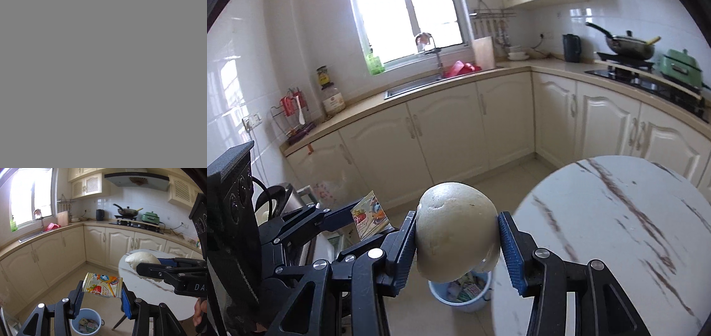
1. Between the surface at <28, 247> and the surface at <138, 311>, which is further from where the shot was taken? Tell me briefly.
The more distant is the surface at <28, 247>.
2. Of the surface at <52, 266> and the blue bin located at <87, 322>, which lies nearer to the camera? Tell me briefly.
The closer one is the blue bin located at <87, 322>.
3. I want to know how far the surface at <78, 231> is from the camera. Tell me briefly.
Roughly 129 cm.
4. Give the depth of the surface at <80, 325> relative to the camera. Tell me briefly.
63 cm.
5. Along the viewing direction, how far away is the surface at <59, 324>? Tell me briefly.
The camera is 4 cm from the surface at <59, 324>.
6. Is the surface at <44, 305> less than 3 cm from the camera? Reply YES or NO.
NO
